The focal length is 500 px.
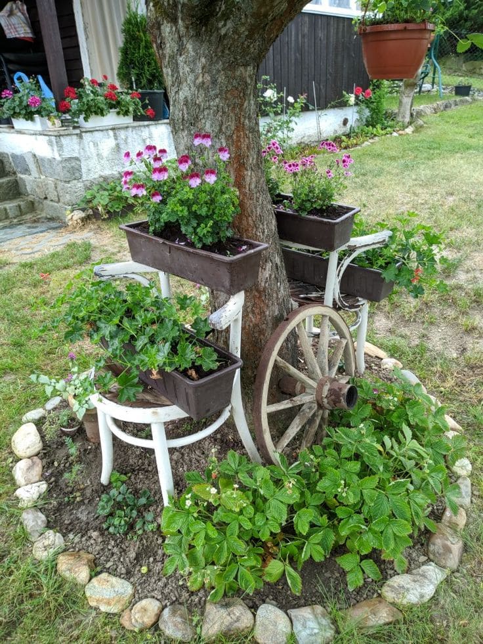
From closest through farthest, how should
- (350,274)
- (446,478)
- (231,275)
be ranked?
1. (231,275)
2. (446,478)
3. (350,274)

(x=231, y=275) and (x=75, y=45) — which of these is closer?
(x=231, y=275)

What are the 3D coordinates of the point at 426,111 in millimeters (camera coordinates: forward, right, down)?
(10109, 3751, -4264)

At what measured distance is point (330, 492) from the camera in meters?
1.66

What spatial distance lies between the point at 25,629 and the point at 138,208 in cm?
147

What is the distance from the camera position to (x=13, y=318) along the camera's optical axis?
329 centimetres

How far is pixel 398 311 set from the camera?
10.9 ft

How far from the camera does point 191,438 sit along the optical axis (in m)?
1.68

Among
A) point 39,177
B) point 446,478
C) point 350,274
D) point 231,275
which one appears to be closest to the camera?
point 231,275

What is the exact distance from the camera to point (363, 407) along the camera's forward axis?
6.59 feet

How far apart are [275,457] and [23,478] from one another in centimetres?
104

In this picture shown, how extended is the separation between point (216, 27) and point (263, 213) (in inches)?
25.2

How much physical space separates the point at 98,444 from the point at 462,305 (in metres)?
2.44

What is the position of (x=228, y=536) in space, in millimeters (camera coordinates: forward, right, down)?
(1553, -42, 669)

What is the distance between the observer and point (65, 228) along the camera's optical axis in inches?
200

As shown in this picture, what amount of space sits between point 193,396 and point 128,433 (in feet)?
2.76

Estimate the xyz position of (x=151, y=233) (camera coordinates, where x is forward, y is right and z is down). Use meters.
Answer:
(1.76, -0.32, -0.31)

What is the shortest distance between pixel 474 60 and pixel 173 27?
694 inches

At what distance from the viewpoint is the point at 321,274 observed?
228cm

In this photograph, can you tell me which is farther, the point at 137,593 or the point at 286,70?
the point at 286,70

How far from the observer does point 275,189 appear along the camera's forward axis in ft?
7.51

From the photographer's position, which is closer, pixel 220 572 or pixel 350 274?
pixel 220 572

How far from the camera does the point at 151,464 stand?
2057 millimetres
